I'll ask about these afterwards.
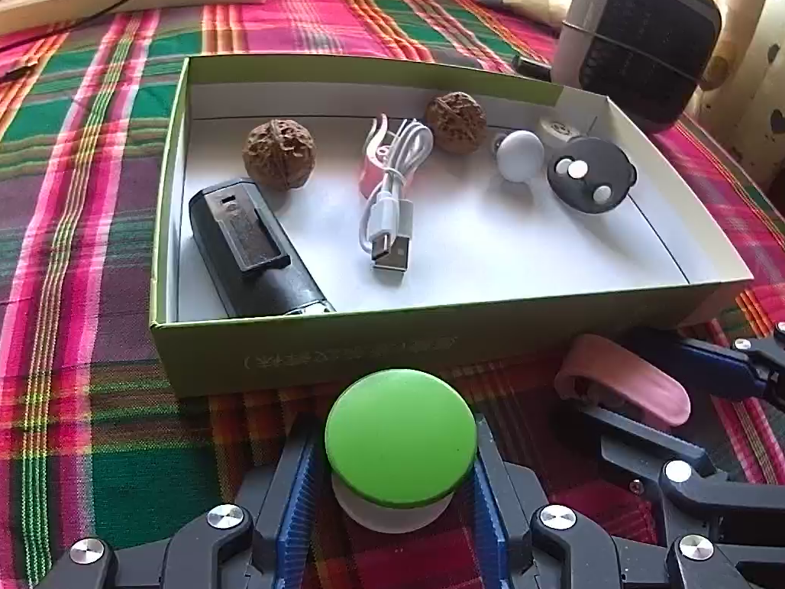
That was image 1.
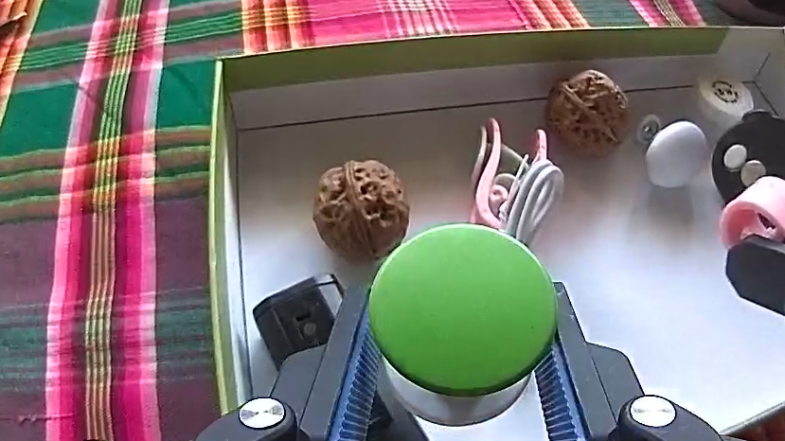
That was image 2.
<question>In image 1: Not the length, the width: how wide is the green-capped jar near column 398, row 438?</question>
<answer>Looks like 0.033 metres.</answer>
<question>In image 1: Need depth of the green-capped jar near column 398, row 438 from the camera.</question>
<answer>0.100 metres from the camera.</answer>
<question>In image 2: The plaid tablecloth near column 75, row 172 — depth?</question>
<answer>I'd estimate 0.183 metres.</answer>
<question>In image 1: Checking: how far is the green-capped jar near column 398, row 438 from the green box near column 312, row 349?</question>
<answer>0.033 metres or so.</answer>
